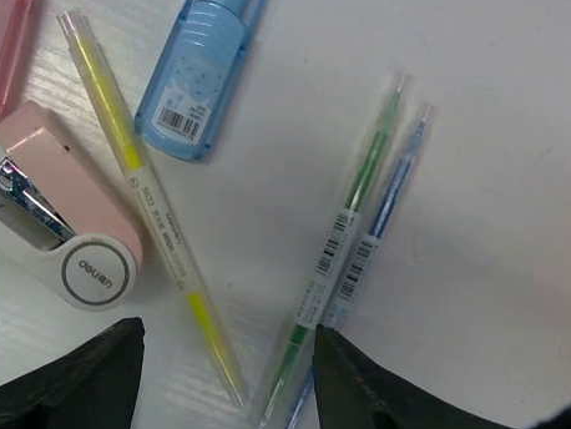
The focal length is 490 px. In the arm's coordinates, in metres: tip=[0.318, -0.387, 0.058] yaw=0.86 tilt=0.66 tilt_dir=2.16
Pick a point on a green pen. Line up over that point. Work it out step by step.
Green pen: at (338, 257)
Where the gripper would land: (208, 298)
Gap right in the image ≈ 0.052 m
Gap up in the image ≈ 0.015 m
Image right, in the arm's axes = (cos(yaw), sin(yaw)) = (cos(0.86), sin(0.86)) = (0.652, 0.758)
Image up, in the arm's axes = (-sin(yaw), cos(yaw)) = (-0.758, 0.652)
Move = gap right × image right + gap up × image up = 0.052 × (0.652, 0.758) + 0.015 × (-0.758, 0.652) = (0.023, 0.049) m
Target = tip + move = (0.318, -0.387) + (0.023, 0.049) = (0.341, -0.338) m
Length of the move = √(0.023² + 0.049²) = 0.054 m
Lined up before the move (within 0.02 m)? 0.054 ≥ 0.02, so no
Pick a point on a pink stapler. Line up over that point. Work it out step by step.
Pink stapler: at (57, 220)
Where the gripper would land: (208, 298)
Gap right in the image ≈ -0.049 m
Gap up in the image ≈ 0.033 m
Image right, in the arm's axes = (cos(yaw), sin(yaw)) = (cos(0.86), sin(0.86)) = (0.652, 0.758)
Image up, in the arm's axes = (-sin(yaw), cos(yaw)) = (-0.758, 0.652)
Move = gap right × image right + gap up × image up = -0.049 × (0.652, 0.758) + 0.033 × (-0.758, 0.652) = (-0.057, -0.016) m
Target = tip + move = (0.318, -0.387) + (-0.057, -0.016) = (0.261, -0.403) m
Length of the move = √((-0.057)² + (-0.016)²) = 0.059 m
Lined up before the move (within 0.02 m)? 0.059 ≥ 0.02, so no
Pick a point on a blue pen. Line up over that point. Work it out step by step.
Blue pen: at (375, 226)
Where the gripper would land: (208, 298)
Gap right in the image ≈ 0.067 m
Gap up in the image ≈ 0.026 m
Image right, in the arm's axes = (cos(yaw), sin(yaw)) = (cos(0.86), sin(0.86)) = (0.652, 0.758)
Image up, in the arm's axes = (-sin(yaw), cos(yaw)) = (-0.758, 0.652)
Move = gap right × image right + gap up × image up = 0.067 × (0.652, 0.758) + 0.026 × (-0.758, 0.652) = (0.024, 0.068) m
Target = tip + move = (0.318, -0.387) + (0.024, 0.068) = (0.342, -0.319) m
Length of the move = √(0.024² + 0.068²) = 0.072 m
Lined up before the move (within 0.02 m)? 0.072 ≥ 0.02, so no
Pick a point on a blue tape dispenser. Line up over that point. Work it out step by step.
Blue tape dispenser: at (207, 51)
Where the gripper would land: (208, 298)
Gap right in the image ≈ 0.000 m
Gap up in the image ≈ 0.086 m
Image right, in the arm's axes = (cos(yaw), sin(yaw)) = (cos(0.86), sin(0.86)) = (0.652, 0.758)
Image up, in the arm's axes = (-sin(yaw), cos(yaw)) = (-0.758, 0.652)
Move = gap right × image right + gap up × image up = 0.000 × (0.652, 0.758) + 0.086 × (-0.758, 0.652) = (-0.065, 0.056) m
Target = tip + move = (0.318, -0.387) + (-0.065, 0.056) = (0.253, -0.331) m
Length of the move = √((-0.065)² + 0.056²) = 0.086 m
Lined up before the move (within 0.02 m)? 0.086 ≥ 0.02, so no
